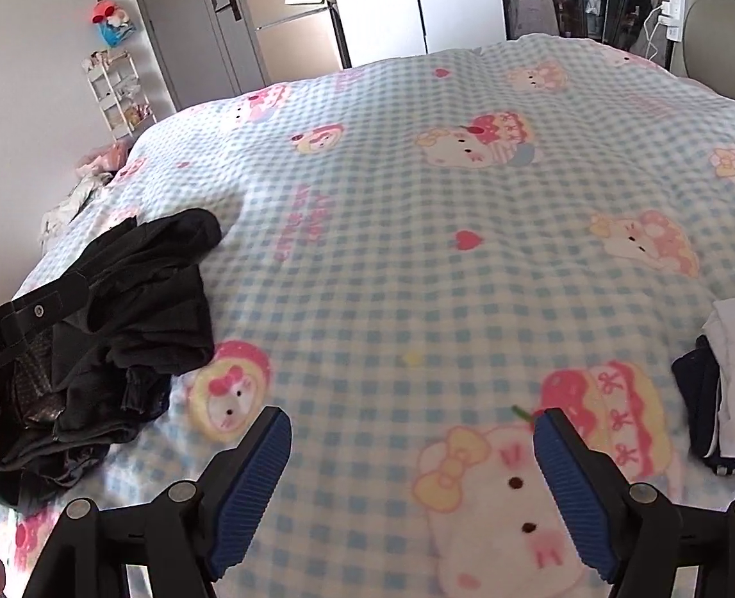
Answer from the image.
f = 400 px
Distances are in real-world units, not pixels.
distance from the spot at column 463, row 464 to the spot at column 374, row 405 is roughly 3.8 inches
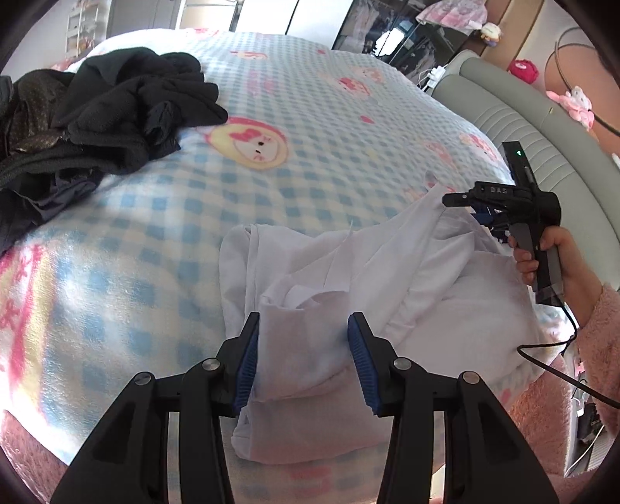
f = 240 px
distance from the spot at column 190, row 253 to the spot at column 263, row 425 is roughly 4.6 inches
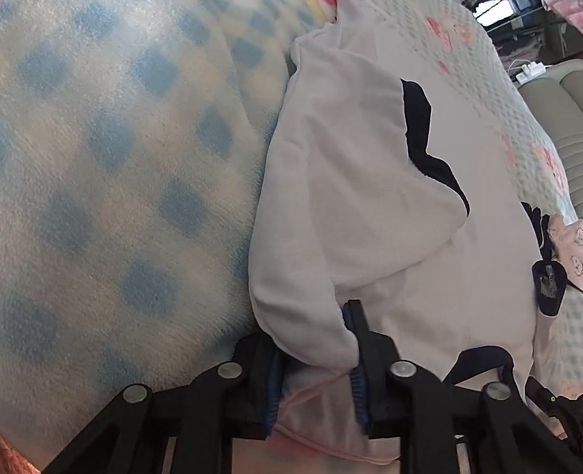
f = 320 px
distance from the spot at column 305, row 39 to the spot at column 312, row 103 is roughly 2.3 inches
